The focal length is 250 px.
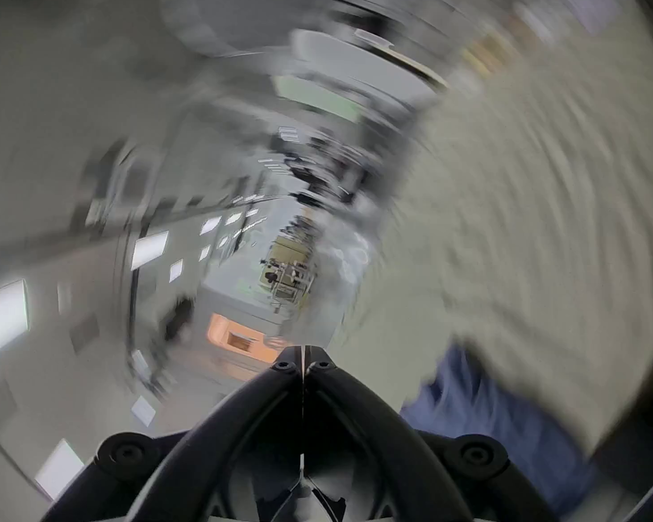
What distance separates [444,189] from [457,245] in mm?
191

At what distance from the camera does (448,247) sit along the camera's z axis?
1.967 feet

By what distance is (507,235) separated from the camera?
0.397m

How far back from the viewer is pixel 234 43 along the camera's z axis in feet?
3.210

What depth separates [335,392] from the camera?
0.079 meters

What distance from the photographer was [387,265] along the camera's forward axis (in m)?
1.100

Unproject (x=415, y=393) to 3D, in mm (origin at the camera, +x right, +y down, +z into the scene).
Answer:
(238, 351, 595)

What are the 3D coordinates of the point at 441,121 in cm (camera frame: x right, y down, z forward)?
(39.3, -45.0, 70.9)

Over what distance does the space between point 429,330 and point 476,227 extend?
27.9 centimetres

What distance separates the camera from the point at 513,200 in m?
0.386

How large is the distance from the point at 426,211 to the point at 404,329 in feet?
1.241

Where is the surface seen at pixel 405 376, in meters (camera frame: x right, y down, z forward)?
(0.231, 0.333, 0.671)

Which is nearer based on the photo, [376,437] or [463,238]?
[376,437]

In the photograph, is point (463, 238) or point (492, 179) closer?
point (492, 179)

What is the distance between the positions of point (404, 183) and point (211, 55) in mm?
1222

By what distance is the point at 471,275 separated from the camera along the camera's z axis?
49.0cm

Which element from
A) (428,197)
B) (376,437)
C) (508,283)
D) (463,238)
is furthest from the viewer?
(428,197)

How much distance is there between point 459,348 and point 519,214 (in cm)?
28.7

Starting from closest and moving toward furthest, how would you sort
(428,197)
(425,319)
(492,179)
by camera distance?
1. (492,179)
2. (425,319)
3. (428,197)

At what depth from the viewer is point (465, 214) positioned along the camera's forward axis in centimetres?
54.4

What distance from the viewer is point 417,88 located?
957mm

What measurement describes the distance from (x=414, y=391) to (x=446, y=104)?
2.844ft

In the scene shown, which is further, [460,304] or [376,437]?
[460,304]
